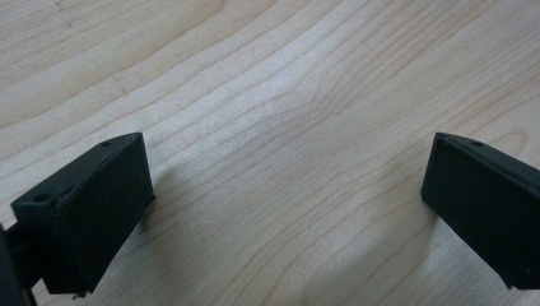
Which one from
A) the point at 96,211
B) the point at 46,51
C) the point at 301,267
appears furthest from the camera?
the point at 46,51

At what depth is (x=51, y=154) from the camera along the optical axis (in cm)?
9.8

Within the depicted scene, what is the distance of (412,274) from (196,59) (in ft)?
0.368

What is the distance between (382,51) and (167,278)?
0.121 meters

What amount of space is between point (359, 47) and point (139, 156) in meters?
0.099

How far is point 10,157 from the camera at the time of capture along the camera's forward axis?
97mm

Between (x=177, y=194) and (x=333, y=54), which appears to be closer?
(x=177, y=194)

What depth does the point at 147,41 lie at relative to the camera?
0.118m

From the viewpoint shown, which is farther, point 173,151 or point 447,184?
point 173,151

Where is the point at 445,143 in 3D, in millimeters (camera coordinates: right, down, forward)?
(46, -3, 72)

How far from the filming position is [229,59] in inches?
4.56

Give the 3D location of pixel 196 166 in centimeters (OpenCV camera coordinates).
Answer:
(-2.6, 0.5, 9.8)

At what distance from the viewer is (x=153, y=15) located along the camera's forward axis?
12.3 centimetres

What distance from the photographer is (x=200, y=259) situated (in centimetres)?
8.7

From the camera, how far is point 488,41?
0.123 m

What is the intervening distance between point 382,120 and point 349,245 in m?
0.049

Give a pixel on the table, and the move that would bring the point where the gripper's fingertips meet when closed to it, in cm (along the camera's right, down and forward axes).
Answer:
(285, 96), offset (0.2, -1.8, 0.2)

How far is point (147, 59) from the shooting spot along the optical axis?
115mm
